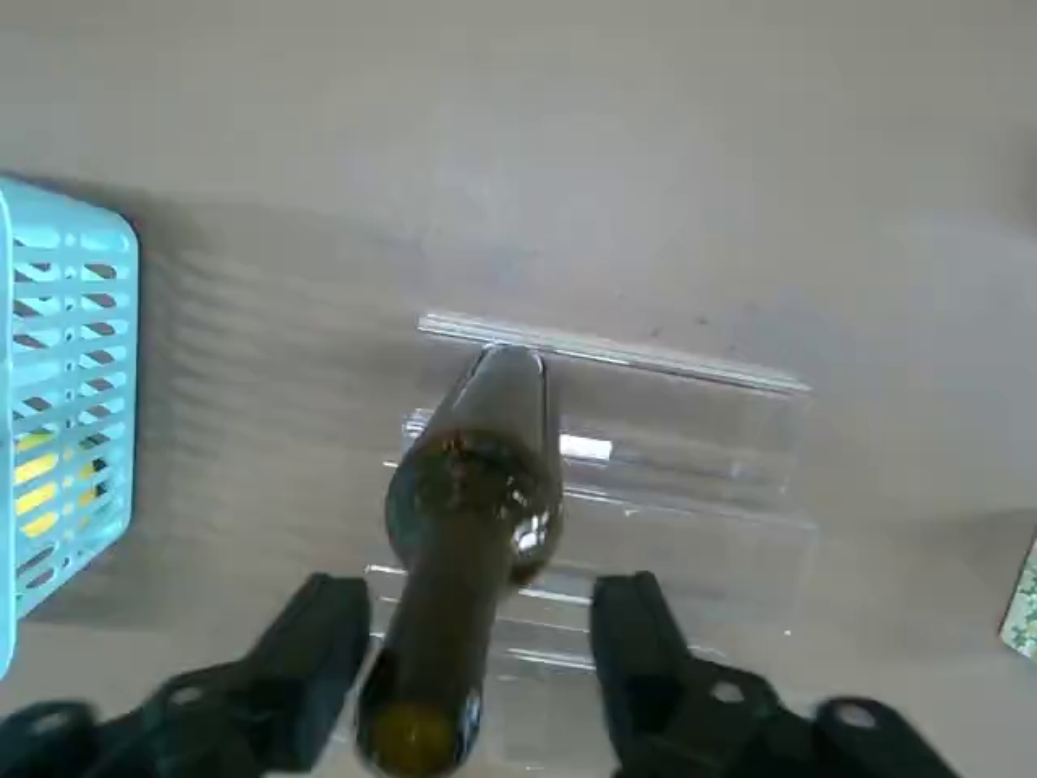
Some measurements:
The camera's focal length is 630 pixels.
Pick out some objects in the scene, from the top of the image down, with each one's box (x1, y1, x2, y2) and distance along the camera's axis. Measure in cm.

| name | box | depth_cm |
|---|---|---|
| light blue plastic basket | [0, 177, 138, 678] | 37.8 |
| yellow object | [13, 431, 97, 538] | 37.9 |

